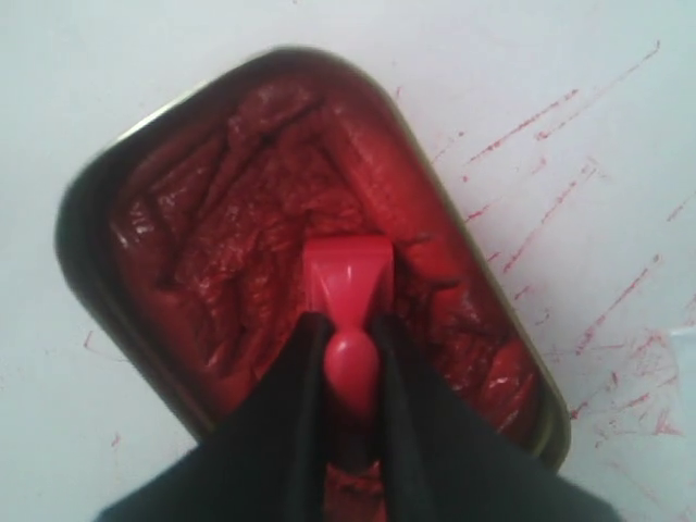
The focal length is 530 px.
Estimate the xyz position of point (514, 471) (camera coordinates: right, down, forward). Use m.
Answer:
(0.021, 0.029, 0.067)

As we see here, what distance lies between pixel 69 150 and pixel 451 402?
133 millimetres

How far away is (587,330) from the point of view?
163 millimetres

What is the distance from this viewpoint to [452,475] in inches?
2.59

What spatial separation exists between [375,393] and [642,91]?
113 mm

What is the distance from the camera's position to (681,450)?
0.550 feet

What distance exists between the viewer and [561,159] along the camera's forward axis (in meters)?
0.153

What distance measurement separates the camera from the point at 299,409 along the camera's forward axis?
0.269 ft

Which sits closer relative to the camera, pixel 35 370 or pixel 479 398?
pixel 479 398

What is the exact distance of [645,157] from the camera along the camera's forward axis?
0.152 metres

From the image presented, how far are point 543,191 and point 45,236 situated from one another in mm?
148

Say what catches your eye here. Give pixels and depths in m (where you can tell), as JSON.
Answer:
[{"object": "red stamp", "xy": [348, 285], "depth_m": 0.113}, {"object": "ink tin", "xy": [173, 294]}]

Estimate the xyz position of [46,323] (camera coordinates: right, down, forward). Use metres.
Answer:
(-0.094, 0.027, 0.170)

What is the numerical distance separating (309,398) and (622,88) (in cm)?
12.3

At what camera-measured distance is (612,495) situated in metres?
0.173

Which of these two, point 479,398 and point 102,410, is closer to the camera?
point 479,398

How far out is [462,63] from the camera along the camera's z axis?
14.9 centimetres
